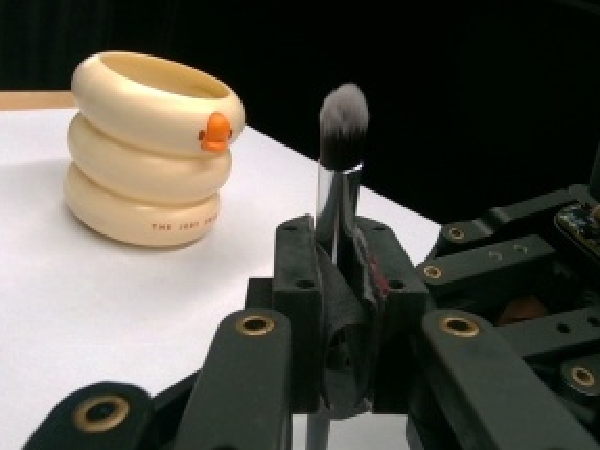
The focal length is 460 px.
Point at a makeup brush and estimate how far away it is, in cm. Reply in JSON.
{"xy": [341, 118], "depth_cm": 8.9}
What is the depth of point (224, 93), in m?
0.287
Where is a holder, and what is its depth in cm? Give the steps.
Pixel: (151, 149)
Endpoints: (70, 130), (229, 175)
Size in the image = √((229 − 70)² + (175 − 130)²) = 165 px
Real size ≈ 9.5 cm
Depth = focal length × real size / size in the image = 460 × 9.5 / 165 = 26.5 cm
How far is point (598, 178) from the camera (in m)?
0.138
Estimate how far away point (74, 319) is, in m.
0.221
